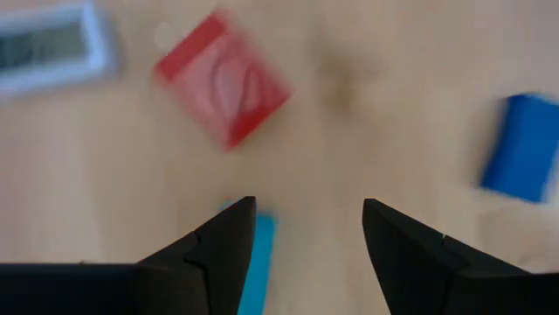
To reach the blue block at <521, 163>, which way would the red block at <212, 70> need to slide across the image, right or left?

right

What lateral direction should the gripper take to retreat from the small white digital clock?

right

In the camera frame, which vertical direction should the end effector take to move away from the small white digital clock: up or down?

down

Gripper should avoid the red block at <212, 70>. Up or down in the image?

down

